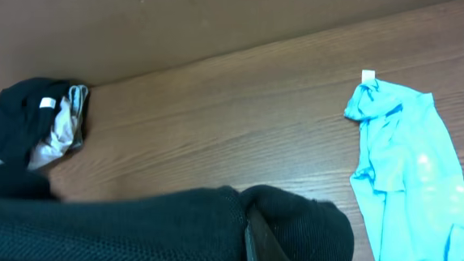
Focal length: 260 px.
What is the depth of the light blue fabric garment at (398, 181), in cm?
45.1
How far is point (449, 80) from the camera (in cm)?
54.4
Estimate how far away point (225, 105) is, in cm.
65.9
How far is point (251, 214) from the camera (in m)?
0.080
